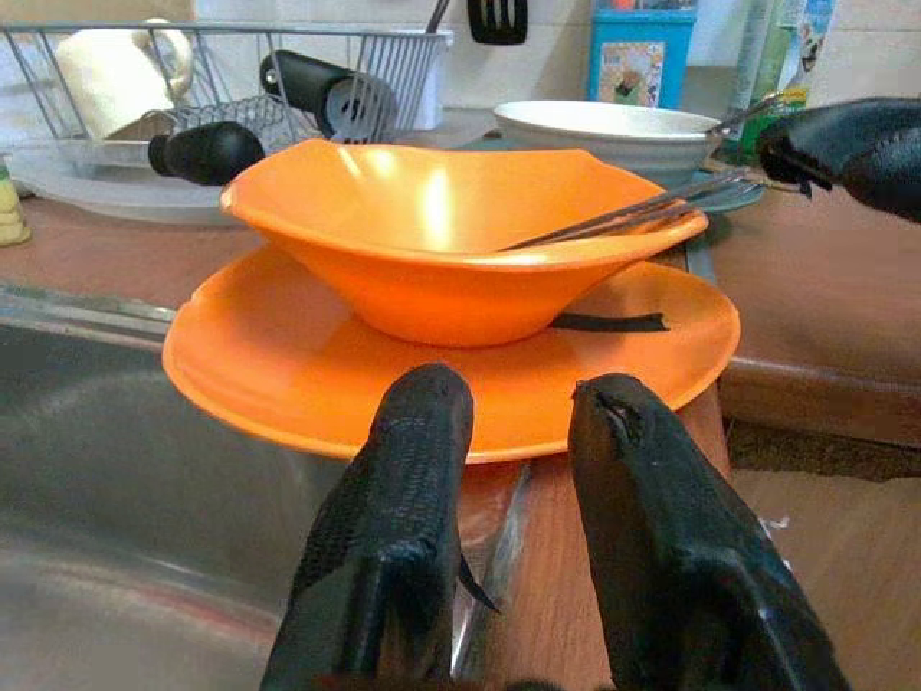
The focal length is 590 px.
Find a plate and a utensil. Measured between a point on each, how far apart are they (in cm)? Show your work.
Plate: pixel (266, 349), depth ≈ 21.1 cm
Utensil: pixel (497, 32), depth ≈ 72.6 cm
Gap in the image plane ≈ 41.1 cm
Depth gap = 72.6 - 21.1 = 51.5 cm
Distance = sqrt(gap in the image plane^2 + depth gap^2) = sqrt(41.1^2 + 51.5^2) = 65.9 cm
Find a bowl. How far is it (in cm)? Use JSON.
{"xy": [400, 226], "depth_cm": 29.7}
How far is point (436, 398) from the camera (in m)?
0.085
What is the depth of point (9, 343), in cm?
27.3
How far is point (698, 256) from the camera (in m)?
0.361
